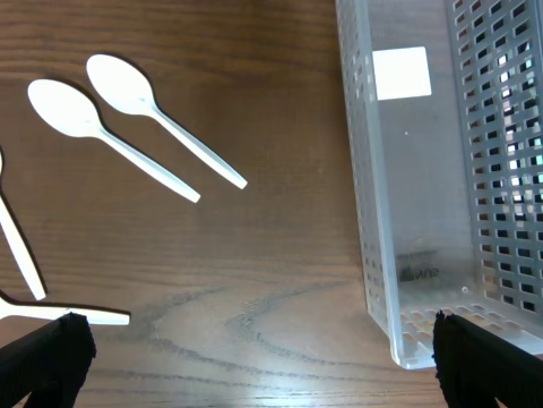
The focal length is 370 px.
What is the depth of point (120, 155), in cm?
32.1
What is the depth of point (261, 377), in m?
0.321
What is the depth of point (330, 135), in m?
0.329
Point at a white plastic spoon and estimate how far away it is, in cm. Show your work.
Position in the image: (63, 105)
Edge pixels: (31, 82), (181, 195)
Span in the image = sqrt((181 - 31)^2 + (195 - 82)^2) = 188 px
True span ≈ 16.2 cm
Depth = focal length * true span / span in the image = 370 * 16.2 / 188 = 31.9 cm
